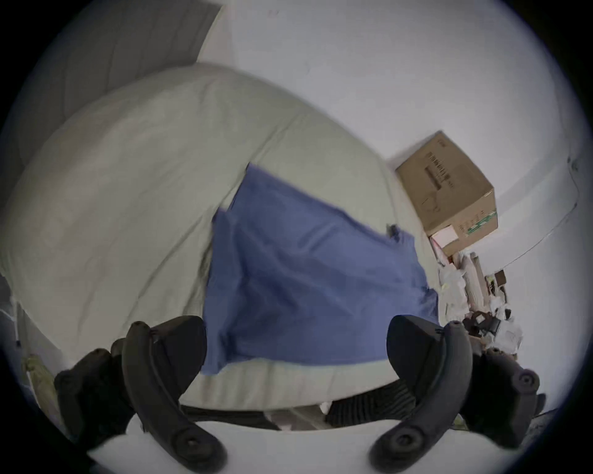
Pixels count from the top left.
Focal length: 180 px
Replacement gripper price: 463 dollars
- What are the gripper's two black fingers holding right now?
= Nothing; they look open and empty.
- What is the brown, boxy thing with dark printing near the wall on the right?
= It's a cardboard box.
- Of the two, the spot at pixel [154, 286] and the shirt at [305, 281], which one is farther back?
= shirt at [305, 281]
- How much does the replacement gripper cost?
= 463 dollars
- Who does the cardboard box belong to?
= I can't tell from the photo who owns the box.
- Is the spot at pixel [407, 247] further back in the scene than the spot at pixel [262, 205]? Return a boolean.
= True
